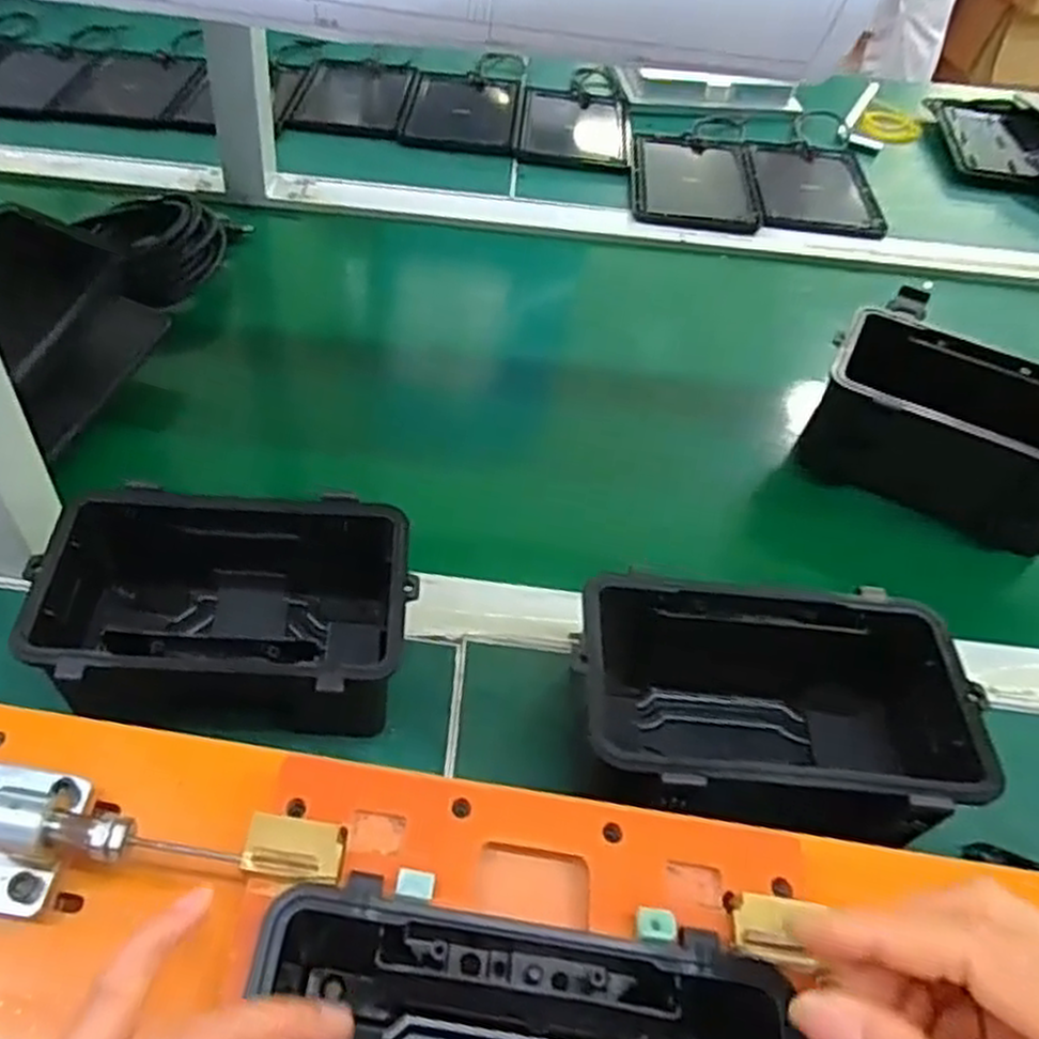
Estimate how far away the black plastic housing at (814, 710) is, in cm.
40.8
